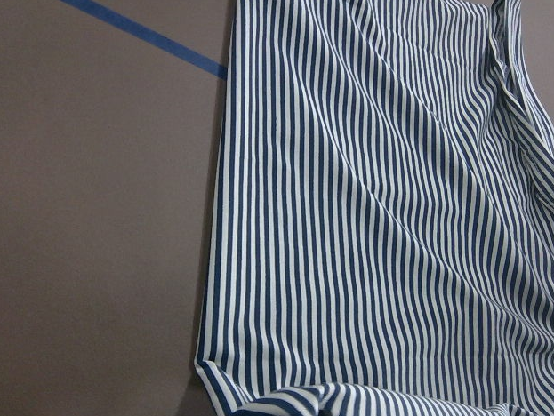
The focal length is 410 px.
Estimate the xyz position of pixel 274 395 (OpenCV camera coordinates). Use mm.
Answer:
(-1, 69, 152)

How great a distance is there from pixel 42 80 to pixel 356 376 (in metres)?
0.230

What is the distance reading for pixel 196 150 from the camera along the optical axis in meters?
0.237

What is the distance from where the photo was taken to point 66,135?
0.209 metres

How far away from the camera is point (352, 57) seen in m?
0.315

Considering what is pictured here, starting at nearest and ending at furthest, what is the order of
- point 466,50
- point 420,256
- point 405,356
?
point 405,356 < point 420,256 < point 466,50

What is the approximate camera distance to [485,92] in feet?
1.225

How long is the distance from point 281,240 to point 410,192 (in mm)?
113

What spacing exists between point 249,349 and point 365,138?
0.168 meters

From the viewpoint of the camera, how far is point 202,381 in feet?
0.650

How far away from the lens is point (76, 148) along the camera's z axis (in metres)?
0.209

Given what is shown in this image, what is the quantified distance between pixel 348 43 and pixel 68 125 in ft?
0.690

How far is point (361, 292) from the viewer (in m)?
0.252

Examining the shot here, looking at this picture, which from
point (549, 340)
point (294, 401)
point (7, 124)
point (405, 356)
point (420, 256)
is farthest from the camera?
point (549, 340)

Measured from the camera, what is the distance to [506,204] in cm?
32.8

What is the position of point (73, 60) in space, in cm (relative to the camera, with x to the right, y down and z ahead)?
(-11.0, -8.0, 22.4)

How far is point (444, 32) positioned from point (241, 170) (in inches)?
10.25

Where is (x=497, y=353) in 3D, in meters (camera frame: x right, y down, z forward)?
(0.151, 0.099, 0.280)

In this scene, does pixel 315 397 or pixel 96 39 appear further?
pixel 96 39

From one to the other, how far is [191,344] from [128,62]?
0.523 ft

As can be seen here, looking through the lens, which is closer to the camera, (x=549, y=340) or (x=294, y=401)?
(x=294, y=401)

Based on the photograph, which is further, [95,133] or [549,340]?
[549,340]

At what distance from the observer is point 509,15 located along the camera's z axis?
15.76 inches
